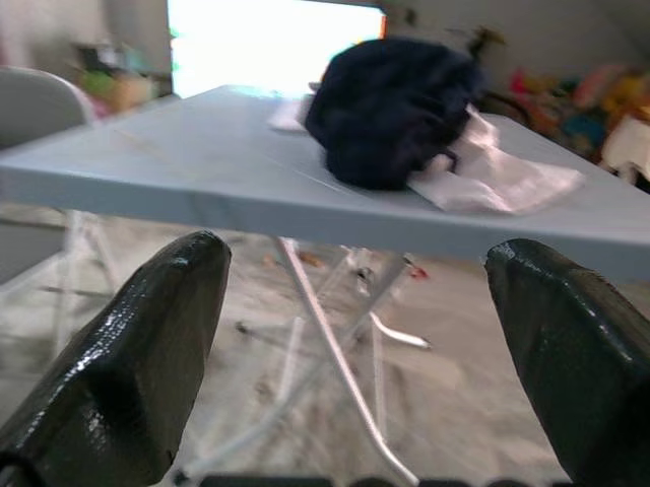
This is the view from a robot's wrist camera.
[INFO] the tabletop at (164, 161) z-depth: 16.3 in
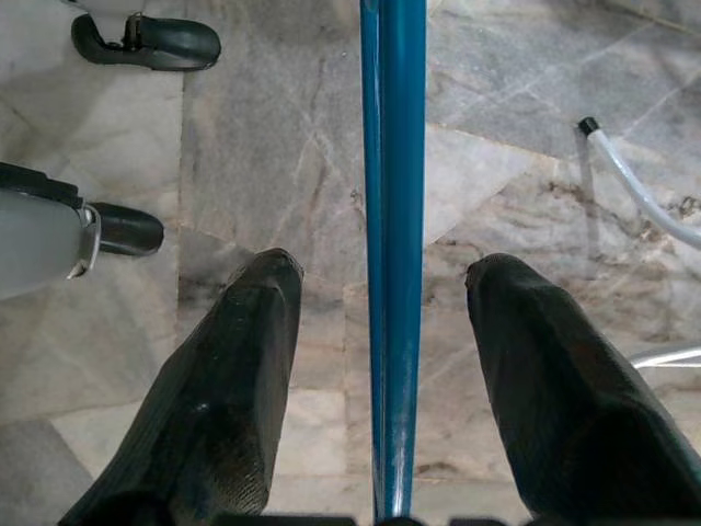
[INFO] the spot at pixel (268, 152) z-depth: 27.6 in
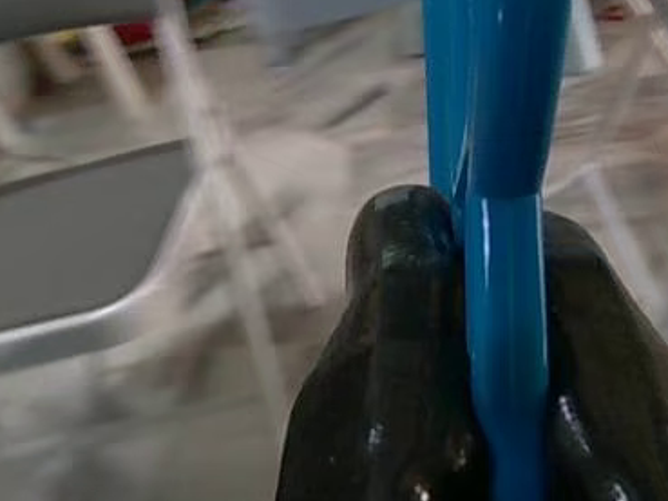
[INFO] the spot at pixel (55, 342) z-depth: 29.1 in
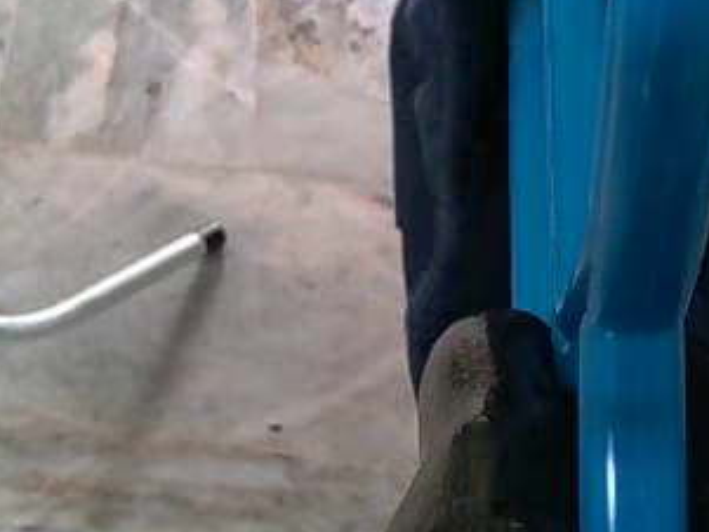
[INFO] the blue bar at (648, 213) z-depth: 2.3 in
